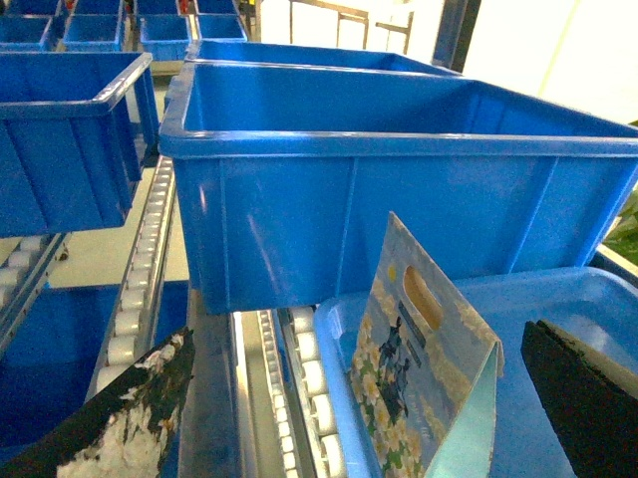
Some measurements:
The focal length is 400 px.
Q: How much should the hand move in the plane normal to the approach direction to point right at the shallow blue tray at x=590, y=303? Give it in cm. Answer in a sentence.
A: The gripper should go 28.1 centimeters to the right and 20.6 centimeters down.
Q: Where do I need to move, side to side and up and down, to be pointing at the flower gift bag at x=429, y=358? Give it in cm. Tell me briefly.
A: Just 4.8 centimeters to the right and 9.7 centimeters down.
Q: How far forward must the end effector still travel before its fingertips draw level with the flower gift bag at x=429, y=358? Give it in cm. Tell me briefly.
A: 8.8 centimeters in the pointing direction.
